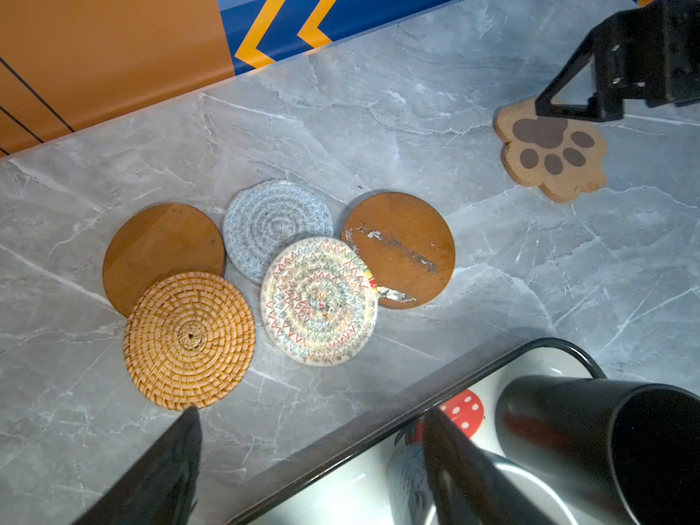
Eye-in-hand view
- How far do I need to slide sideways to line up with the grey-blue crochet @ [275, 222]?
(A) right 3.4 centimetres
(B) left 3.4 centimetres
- B
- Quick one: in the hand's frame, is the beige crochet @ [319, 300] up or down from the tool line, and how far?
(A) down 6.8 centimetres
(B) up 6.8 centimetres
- A
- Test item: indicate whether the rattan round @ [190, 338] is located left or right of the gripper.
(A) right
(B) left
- B
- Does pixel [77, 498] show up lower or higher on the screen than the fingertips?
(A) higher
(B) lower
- B
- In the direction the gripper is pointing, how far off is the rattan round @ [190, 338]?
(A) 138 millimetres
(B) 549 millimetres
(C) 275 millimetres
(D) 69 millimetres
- A
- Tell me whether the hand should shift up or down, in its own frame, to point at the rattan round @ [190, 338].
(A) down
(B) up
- A
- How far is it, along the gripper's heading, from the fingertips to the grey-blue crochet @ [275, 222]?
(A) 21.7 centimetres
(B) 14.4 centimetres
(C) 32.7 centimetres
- A
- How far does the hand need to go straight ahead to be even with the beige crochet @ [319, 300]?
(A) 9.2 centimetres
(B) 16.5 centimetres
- B
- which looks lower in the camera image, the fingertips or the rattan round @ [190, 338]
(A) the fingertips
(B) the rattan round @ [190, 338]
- A
